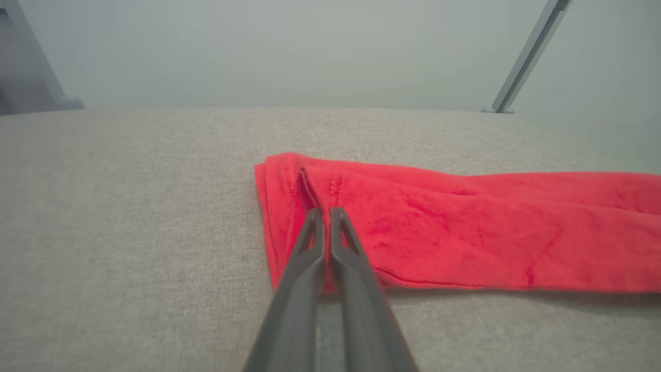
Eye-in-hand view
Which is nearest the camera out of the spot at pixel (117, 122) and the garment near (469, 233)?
The garment near (469, 233)
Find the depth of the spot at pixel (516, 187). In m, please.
0.160 m
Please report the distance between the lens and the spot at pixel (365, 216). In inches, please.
4.9 in
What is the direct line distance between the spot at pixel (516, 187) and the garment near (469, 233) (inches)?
2.3 in
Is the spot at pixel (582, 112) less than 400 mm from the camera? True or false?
False
